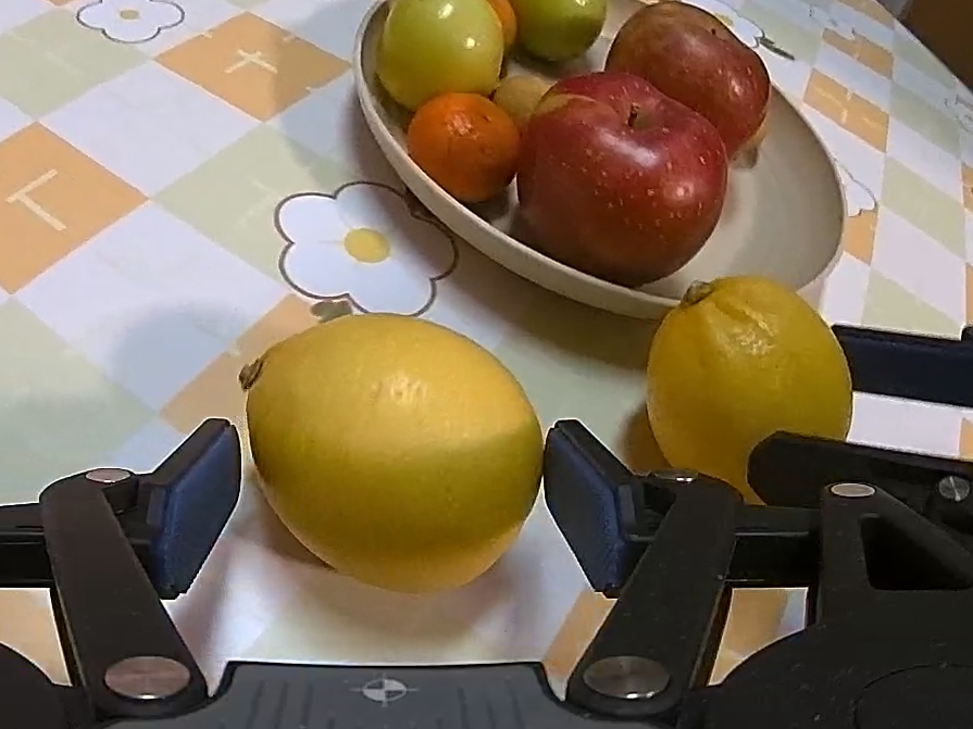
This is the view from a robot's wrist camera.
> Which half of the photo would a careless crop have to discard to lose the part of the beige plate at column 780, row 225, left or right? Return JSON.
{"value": "right"}
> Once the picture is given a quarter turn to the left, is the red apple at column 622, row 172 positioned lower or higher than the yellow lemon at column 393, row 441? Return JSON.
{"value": "higher"}
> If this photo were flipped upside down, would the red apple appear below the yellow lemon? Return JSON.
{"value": "yes"}
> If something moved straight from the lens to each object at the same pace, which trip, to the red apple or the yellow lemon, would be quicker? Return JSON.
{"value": "the yellow lemon"}
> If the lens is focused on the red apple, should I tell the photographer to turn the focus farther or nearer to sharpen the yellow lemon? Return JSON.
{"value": "nearer"}
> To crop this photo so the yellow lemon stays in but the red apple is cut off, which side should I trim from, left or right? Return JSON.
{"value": "right"}
